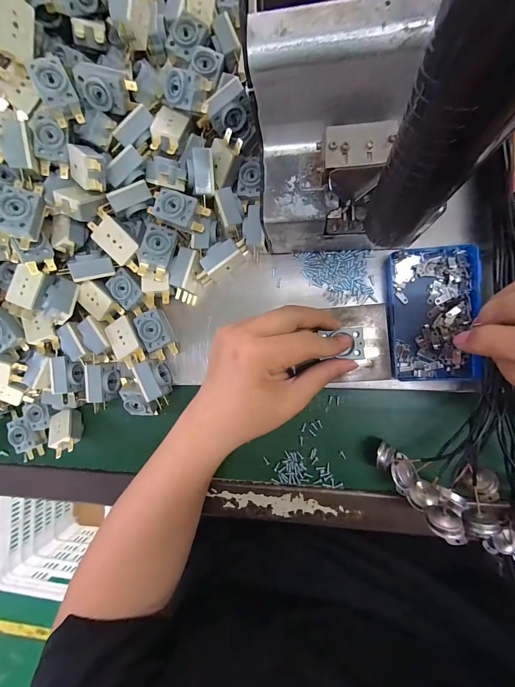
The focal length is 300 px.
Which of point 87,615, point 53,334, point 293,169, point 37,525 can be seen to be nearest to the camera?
point 293,169

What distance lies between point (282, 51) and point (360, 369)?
0.21 metres

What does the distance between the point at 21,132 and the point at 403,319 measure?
1.185ft

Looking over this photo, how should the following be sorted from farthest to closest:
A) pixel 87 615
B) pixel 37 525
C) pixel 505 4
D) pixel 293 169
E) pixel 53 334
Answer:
pixel 37 525
pixel 53 334
pixel 87 615
pixel 293 169
pixel 505 4

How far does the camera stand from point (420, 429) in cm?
29.3

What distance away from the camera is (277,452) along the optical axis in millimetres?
313

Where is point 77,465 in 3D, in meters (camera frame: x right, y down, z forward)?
(-0.214, 0.145, 0.360)

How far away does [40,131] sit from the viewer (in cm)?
25.7

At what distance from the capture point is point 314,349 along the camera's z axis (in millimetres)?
214

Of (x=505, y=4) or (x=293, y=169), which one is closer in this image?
(x=505, y=4)

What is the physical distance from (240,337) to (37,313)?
0.22 metres

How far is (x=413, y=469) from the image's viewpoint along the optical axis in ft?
0.90

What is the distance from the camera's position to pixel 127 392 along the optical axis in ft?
0.99

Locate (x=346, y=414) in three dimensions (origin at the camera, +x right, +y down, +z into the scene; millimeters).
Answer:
(89, 71, 303)

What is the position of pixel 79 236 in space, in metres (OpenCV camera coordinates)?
(-0.167, -0.100, 0.284)

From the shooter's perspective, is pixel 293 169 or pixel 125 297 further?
pixel 125 297

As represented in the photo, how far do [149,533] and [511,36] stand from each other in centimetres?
34.5

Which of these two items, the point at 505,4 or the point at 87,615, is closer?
the point at 505,4

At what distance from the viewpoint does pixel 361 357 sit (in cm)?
24.7

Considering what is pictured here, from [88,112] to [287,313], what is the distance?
9.61 inches

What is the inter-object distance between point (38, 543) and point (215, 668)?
3.871ft

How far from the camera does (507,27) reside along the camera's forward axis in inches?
3.29

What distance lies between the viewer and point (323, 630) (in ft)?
0.78
